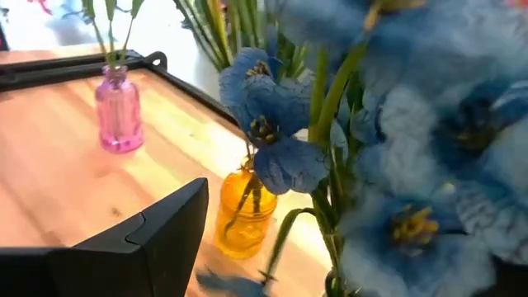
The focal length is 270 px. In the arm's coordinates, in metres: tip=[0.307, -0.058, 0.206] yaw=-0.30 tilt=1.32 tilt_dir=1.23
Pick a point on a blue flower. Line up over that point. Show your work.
Blue flower: pixel (266, 103)
Going straight down, the gripper lands at: (288, 191)
Error right in the picture ≈ -0.015 m
Error up in the picture ≈ 0.009 m
Picture right, in the arm's axes = (cos(yaw), sin(yaw)) = (cos(-0.30), sin(-0.30)) = (0.955, -0.296)
Picture up, in the arm's axes = (-sin(yaw), cos(yaw)) = (0.296, 0.955)
Move = error right · picture right + error up · picture up = -0.015 · (0.955, -0.296) + 0.009 · (0.296, 0.955) = (-0.012, 0.013) m
Goal = tip + move = (0.307, -0.058) + (-0.012, 0.013) = (0.295, -0.045) m
Distance to move = √((-0.012)² + 0.013²) = 0.018 m
Already lined up (within 0.02 m)? 0.018 < 0.02, so yes
